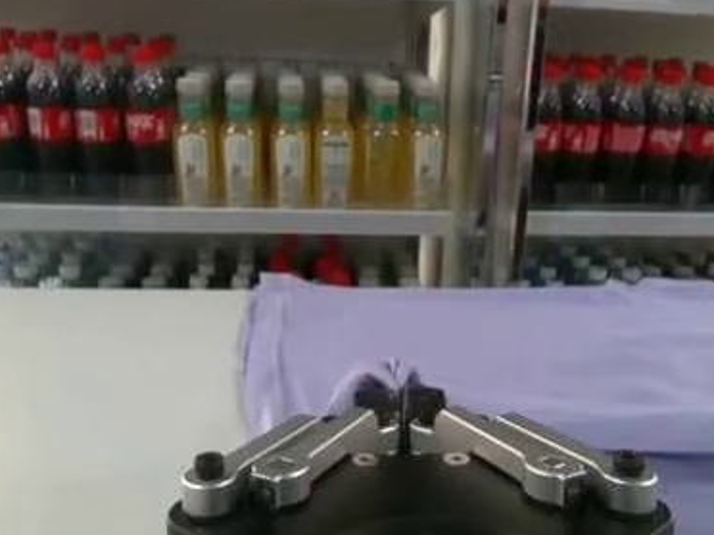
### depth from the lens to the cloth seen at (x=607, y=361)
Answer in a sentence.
That's 0.373 meters.

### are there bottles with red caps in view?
Yes, there are red-capped bottles on the shelves.

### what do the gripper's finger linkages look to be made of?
They look like silvery metal.

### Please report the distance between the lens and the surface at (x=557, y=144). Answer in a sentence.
I'd say 0.998 meters.

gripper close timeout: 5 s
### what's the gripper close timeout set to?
The gripper close timeout is 5 s.

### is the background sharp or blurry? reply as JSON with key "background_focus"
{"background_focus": "blurry"}

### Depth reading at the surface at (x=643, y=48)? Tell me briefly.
Roughly 1.296 meters from the viewpoint.

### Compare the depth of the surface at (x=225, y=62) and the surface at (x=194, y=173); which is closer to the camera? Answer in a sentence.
The surface at (x=194, y=173) sits closer.

